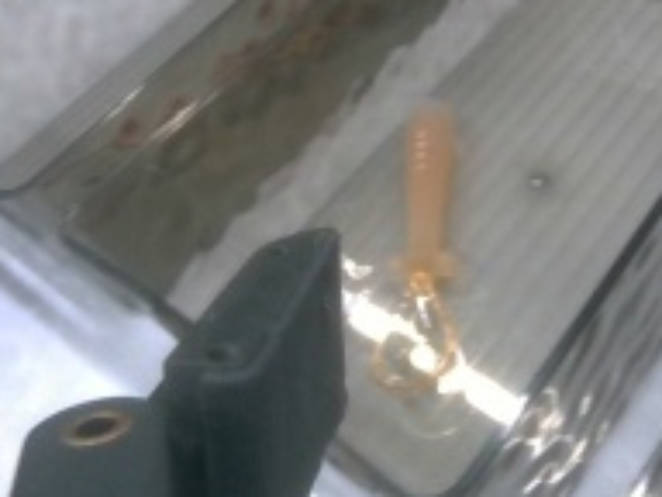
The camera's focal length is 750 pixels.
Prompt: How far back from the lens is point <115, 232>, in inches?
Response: 9.9 inches

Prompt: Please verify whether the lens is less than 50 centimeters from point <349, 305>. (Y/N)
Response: Y

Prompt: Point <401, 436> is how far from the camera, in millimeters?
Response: 243 millimeters

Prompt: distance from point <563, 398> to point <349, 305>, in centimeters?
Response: 11.9 centimeters

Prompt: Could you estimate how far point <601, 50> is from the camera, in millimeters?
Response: 312 millimeters

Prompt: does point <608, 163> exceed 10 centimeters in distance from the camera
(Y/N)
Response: Y

